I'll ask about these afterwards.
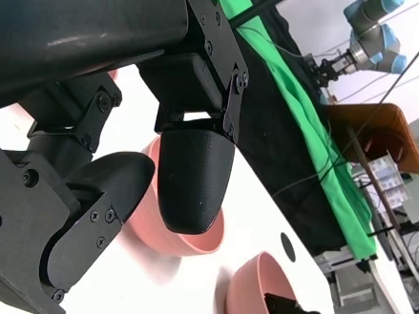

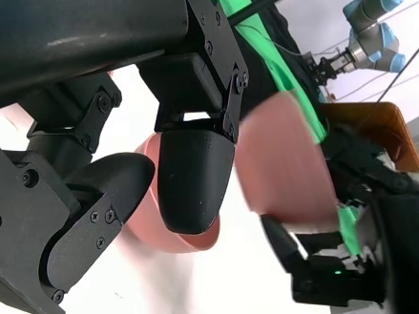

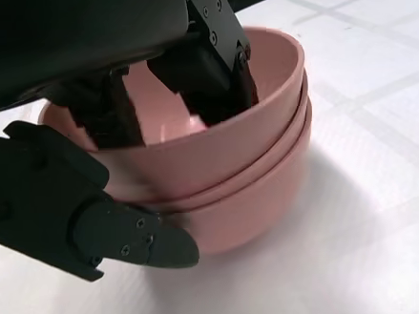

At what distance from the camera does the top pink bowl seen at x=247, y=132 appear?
141 millimetres.
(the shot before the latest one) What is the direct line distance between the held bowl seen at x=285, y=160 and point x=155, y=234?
126 millimetres.
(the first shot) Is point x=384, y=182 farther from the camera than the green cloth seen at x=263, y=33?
Yes.
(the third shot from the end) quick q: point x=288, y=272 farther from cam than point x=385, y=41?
No.
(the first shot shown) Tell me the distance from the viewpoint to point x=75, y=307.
254 millimetres.
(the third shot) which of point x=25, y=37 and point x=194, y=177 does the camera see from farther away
Point x=194, y=177.
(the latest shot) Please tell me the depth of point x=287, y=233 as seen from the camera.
195 millimetres.
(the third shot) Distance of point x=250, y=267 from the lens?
184 millimetres.
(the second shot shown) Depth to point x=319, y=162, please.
256 millimetres.
